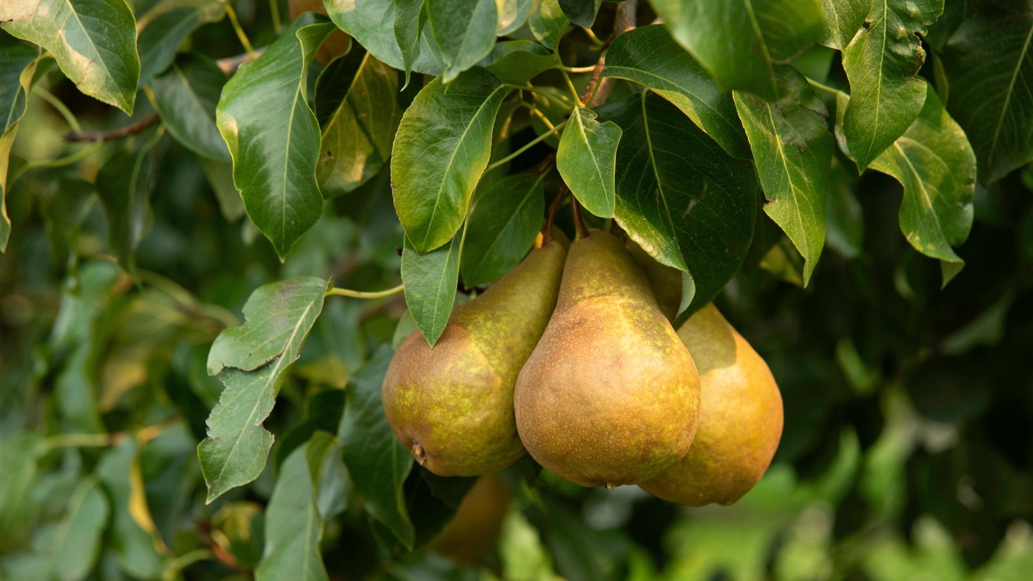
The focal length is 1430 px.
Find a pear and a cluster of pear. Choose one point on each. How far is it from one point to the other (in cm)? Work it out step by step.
Pear: at (607, 376), depth ≈ 52.5 cm
Cluster of pear: at (590, 381), depth ≈ 52.5 cm
Offset across the image ≈ 0.6 cm
Depth offset = 52.5 - 52.5 = 0.0 cm
Total distance = sqrt(offset across the image^2 + depth offset^2) = sqrt(0.6^2 + 0.0^2) = 0.6 cm
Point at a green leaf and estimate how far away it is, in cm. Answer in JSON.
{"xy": [276, 134], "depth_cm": 59.4}
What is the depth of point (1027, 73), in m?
0.63
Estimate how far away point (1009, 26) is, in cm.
63.2
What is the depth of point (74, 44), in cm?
59.1
